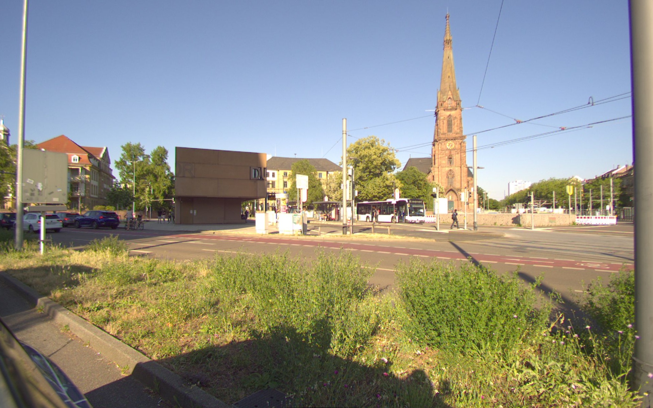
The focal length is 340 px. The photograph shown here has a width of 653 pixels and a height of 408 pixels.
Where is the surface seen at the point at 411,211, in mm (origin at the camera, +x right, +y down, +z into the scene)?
(10495, 984, 39552)

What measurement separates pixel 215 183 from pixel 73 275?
28.3 m

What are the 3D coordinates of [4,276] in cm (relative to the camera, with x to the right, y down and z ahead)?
(-661, 149, 708)

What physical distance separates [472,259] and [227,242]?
11.0 m

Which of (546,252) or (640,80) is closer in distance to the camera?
(640,80)

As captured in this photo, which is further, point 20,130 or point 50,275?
point 20,130

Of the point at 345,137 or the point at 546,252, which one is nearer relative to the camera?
the point at 546,252

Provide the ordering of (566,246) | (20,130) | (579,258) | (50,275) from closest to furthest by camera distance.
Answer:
1. (50,275)
2. (579,258)
3. (20,130)
4. (566,246)

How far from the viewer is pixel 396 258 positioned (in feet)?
35.7

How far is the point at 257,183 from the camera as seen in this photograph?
36213 millimetres

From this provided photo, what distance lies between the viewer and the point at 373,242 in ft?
52.7

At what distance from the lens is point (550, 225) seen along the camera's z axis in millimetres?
36620

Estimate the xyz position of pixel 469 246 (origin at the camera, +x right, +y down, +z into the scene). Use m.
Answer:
(6.62, 1.89, 15.20)

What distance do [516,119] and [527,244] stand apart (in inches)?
228

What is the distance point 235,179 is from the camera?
35379mm

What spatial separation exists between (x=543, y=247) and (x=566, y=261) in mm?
5452

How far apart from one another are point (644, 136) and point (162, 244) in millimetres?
16805

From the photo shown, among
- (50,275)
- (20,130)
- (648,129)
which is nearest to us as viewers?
(648,129)

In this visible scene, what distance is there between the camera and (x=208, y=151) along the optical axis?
34.3m

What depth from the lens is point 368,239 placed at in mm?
16891

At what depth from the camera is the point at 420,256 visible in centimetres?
1158

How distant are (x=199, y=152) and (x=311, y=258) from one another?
26671mm

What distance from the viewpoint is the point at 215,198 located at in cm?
3482
